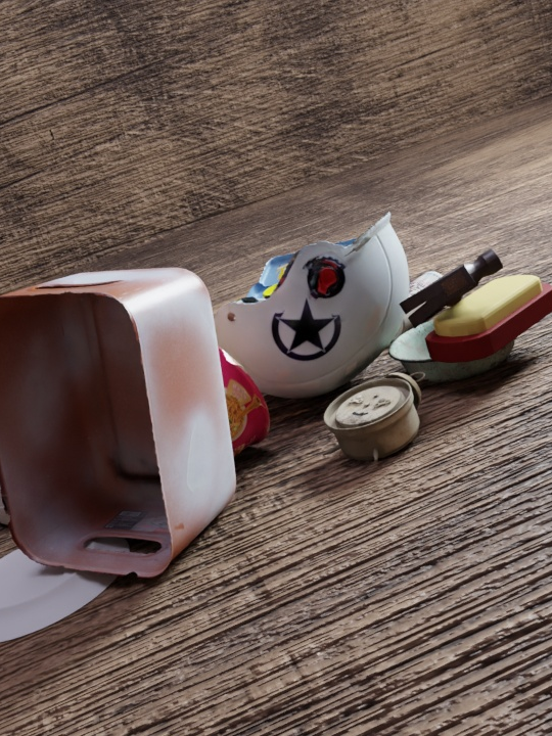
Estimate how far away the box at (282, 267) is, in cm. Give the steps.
Edges: (244, 302), (346, 239)
Physical span across the view ≈ 17.8 cm
Span in pixels = √((346 − 244)² + (302 − 239)²) = 120 px
Focal length ≈ 940 px
Depth = focal length × physical span / span in pixels = 940 × 17.8 / 120 = 139.4 cm
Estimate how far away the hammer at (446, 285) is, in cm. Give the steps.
Edges: (408, 315), (500, 259)
Physical span across the view ≈ 13.2 cm
Span in pixels = √((500 − 408)² + (315 − 259)²) = 108 px
Depth = focal length × physical span / span in pixels = 940 × 13.2 / 108 = 114.9 cm
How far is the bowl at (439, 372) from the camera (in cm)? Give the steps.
Edges: (393, 342), (495, 366)
Physical span across the view ≈ 12.3 cm
Span in pixels = √((495 − 393)² + (366 − 342)²) = 105 px
Depth = focal length × physical span / span in pixels = 940 × 12.3 / 105 = 110.1 cm
